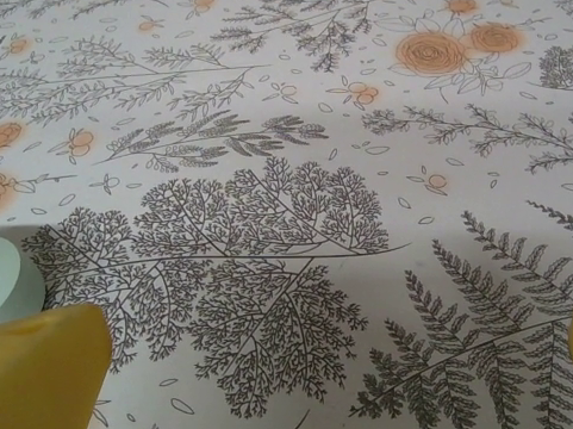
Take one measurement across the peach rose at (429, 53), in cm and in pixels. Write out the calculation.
True span ≈ 3.9 cm
Edges: (396, 53), (463, 53)
Span in pixels = 463 - 396 = 67 px
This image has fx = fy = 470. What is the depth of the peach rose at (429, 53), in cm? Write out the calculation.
Distance from the camera = focal length · true span / span in pixels = 470 · 3.9 / 67 = 27.4 cm
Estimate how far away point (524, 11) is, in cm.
29.5
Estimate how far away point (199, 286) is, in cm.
17.9
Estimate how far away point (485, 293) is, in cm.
17.3
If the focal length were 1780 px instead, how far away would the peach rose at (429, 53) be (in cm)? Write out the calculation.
Distance from the camera = focal length · true span / span in pixels = 1780 · 3.9 / 67 = 103.6 cm
